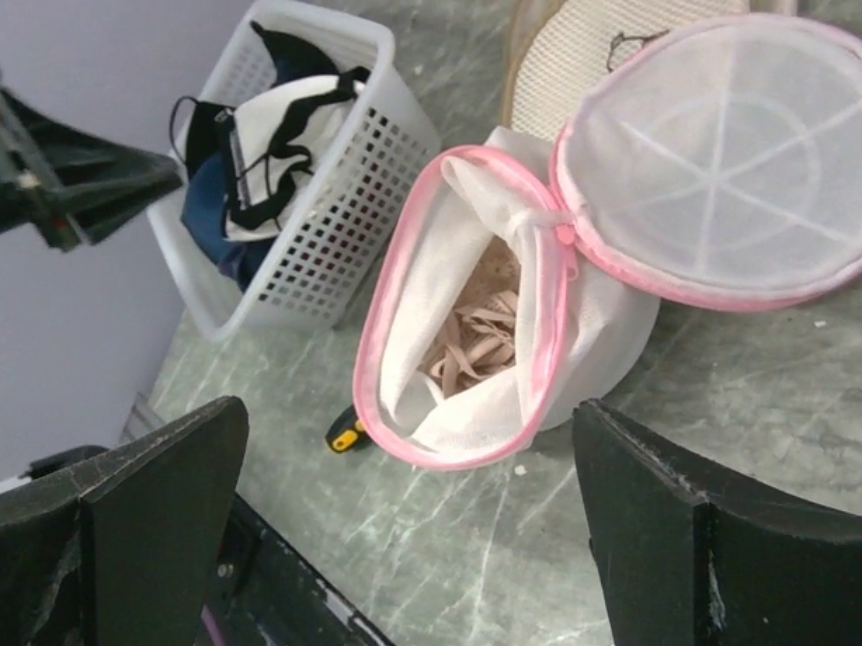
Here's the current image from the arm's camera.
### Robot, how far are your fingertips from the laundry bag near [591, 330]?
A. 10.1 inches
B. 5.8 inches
B

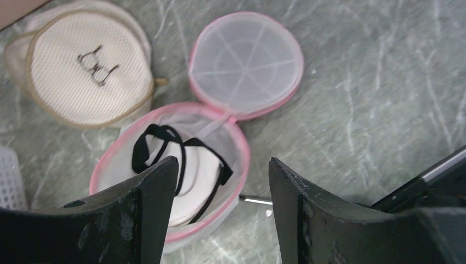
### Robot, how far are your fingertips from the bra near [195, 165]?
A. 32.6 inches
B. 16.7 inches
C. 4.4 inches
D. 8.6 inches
C

